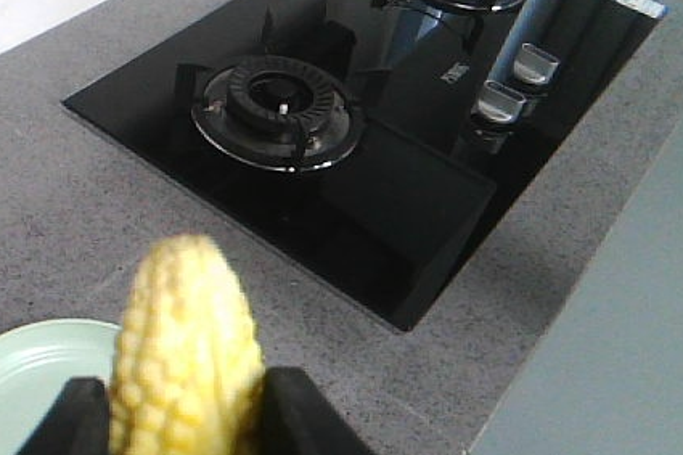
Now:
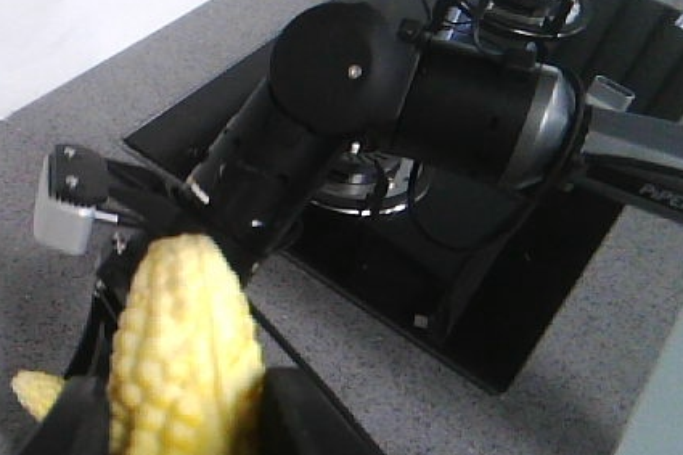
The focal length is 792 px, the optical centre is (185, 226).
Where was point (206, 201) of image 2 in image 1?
moved
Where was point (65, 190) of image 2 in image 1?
moved
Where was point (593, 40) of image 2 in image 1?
[530, 13]
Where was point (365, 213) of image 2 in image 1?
[290, 169]
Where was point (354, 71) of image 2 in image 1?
moved
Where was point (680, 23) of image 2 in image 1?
out of view
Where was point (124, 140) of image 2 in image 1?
[63, 102]
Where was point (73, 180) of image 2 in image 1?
moved
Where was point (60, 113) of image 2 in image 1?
[3, 77]
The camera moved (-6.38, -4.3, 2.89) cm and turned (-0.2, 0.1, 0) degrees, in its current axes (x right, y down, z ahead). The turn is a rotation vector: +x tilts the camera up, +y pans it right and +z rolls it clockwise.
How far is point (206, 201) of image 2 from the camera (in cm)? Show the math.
In image 1: it moved, so can't triangulate
Depth by eye ≈ 38.0 cm
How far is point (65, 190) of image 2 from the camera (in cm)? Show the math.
In image 1: it moved, so can't triangulate
Depth by eye ≈ 35.8 cm
